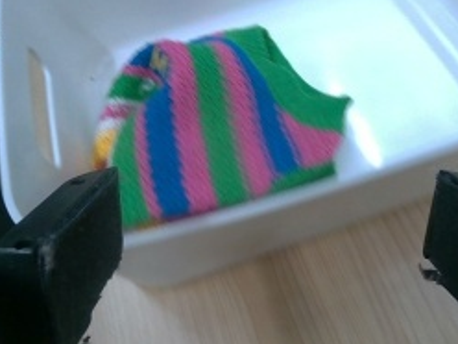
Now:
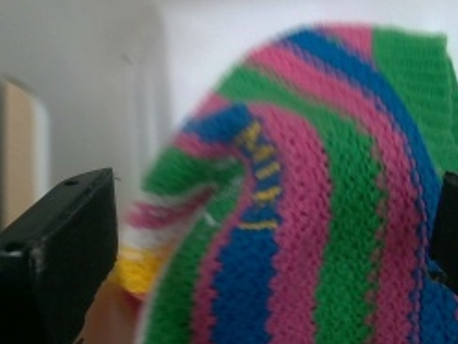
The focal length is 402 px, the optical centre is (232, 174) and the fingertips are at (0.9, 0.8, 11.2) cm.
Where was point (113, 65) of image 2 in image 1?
[86, 80]
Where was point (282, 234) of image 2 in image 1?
[174, 95]
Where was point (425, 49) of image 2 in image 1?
[249, 30]
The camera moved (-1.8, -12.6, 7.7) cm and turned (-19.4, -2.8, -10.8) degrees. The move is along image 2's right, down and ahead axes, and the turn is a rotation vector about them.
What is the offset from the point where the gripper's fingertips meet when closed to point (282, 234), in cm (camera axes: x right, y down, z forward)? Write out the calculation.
In image 1: (174, 95)
Lens distortion: small
With the camera's turn undone = (174, 95) rotated by (19.4, 2.8, 10.8) degrees = (219, -71)
Disparity in y = -71 − 234 = -305 px
Pixels from centre = -71 − 174 = -245 px
Depth = (focal length × move down − pixels from centre × move ahead) ÷ disparity = (402 × (-12.6) − (-245) × 7.7) ÷ (-305) = (-5065.2 − (-1886.5)) ÷ (-305) = -3178.7 ÷ (-305) = 10.4 cm
Right of the camera = (x − centre x) × depth ÷ focal length = (282 − 232) × 10.4 ÷ 402 = 1.3 cm
Down from the camera = (y − centre y) × depth ÷ focal length = (234 − 174) × 10.4 ÷ 402 = 1.6 cm
Offset = (right, down, depth) − fingertips = (1.3, 1.6, 10.4) − (0.9, 0.8, 11.2) = (0.4, 0.8, -0.8) cm
Between the fingers? yes
